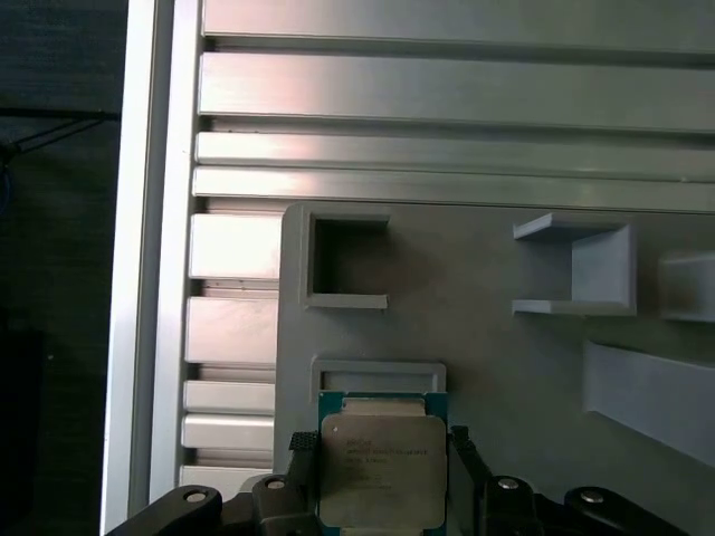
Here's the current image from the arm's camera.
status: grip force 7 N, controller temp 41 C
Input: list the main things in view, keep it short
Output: gripper fingers, processor chip, grey plate with raised holders, slotted metal surface
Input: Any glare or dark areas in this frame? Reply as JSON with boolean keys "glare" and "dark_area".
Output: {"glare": true, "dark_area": true}
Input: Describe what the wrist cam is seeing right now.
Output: A black two-fingered gripper at the bottom of the frame has a processor chip with a metal lid between its fingers. Behind it is a grey plate with several raised holders, sitting on a slotted metal surface. The left edge of the frame is dark beyond the metal rail.
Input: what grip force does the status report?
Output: 7 N
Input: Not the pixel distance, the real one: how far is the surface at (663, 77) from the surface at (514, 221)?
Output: 10.6 cm.
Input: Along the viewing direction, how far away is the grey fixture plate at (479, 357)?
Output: 20.3 cm.
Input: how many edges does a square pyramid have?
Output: 8 edges
